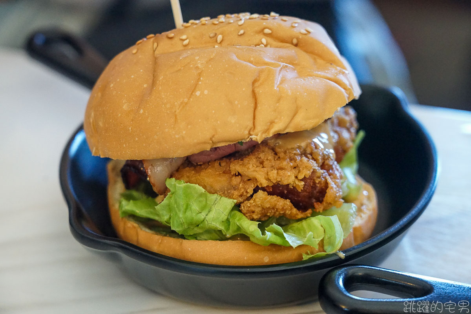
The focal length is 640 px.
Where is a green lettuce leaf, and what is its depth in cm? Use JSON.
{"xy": [227, 219], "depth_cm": 25.6}
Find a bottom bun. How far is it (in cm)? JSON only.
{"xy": [228, 247], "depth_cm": 24.9}
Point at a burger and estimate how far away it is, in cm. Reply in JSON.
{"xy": [232, 141], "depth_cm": 24.5}
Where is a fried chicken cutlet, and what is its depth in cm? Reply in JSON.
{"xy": [282, 171], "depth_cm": 25.7}
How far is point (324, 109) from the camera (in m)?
0.248
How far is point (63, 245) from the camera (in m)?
0.306
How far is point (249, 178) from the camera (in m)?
0.261
